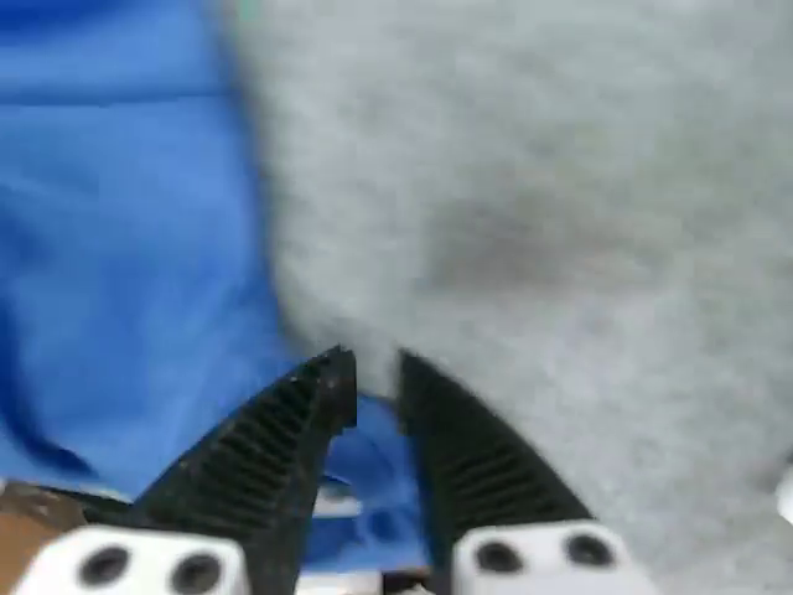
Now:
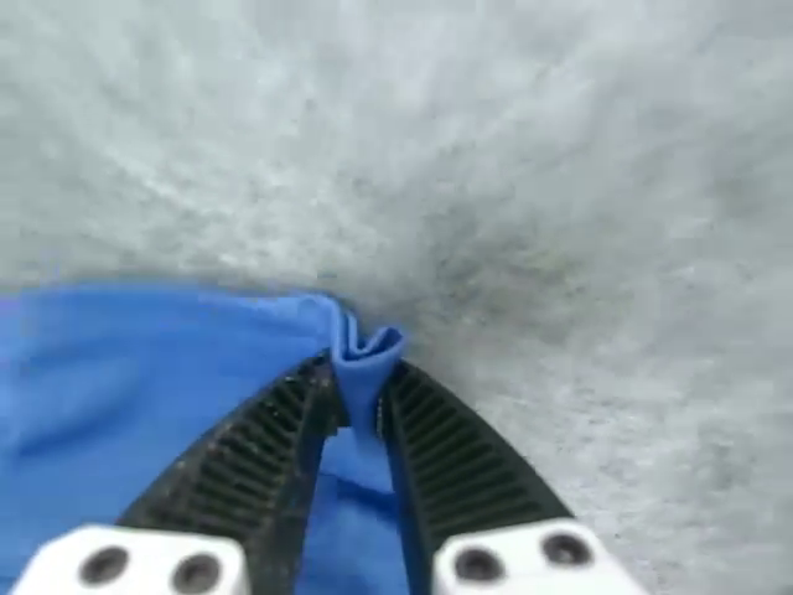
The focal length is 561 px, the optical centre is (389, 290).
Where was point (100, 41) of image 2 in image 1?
out of view
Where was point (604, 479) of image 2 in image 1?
[574, 335]
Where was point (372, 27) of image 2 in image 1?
out of view
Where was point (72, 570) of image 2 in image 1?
on the gripper
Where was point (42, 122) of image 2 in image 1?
out of view
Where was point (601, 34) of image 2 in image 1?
out of view
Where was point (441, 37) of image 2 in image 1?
out of view
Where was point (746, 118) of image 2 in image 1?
out of view
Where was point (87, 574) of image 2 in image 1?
on the gripper
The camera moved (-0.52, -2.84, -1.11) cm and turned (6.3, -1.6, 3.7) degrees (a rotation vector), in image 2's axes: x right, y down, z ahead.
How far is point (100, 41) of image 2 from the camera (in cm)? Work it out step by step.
Same point in image 1: out of view, so can't triangulate
Estimated depth ≈ 9.3 cm
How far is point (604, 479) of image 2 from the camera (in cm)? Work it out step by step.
Same point in image 1: (574, 335)
Lens distortion: small
Without the rotation = (574, 335) rotated by (-6.3, 1.6, -3.7) degrees = (599, 386)
Disparity in y = 386 − 479 = -93 px
Pixels from centre = 386 − 290 = 96 px
Depth = (focal length × move down − pixels from centre × move ahead) ÷ disparity = (561 × (-2.84) − 96 × (-1.11)) ÷ (-93) = (-1593.24 − (-106.56)) ÷ (-93) = -1486.68 ÷ (-93) = 16.0 cm
